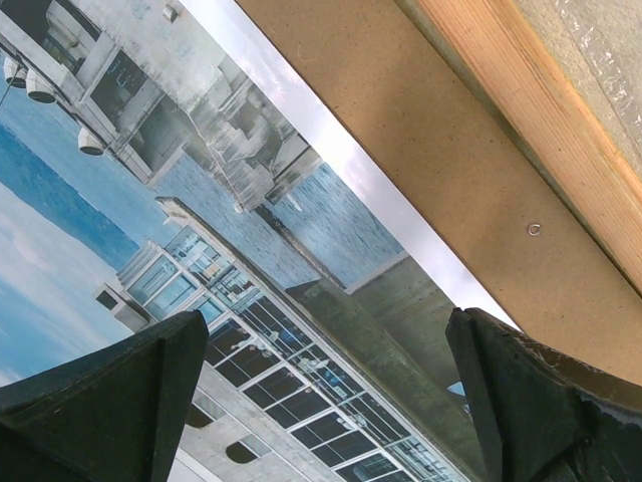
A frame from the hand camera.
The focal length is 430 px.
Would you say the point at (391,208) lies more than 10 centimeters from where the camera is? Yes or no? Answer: Yes.
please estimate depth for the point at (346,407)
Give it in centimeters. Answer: 21.6 centimeters.
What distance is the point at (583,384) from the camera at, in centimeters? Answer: 7.7 centimeters.
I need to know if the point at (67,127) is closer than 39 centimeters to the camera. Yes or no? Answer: Yes.
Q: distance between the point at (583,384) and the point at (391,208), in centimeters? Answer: 9.3 centimeters.
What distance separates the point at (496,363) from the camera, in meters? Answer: 0.110 meters.
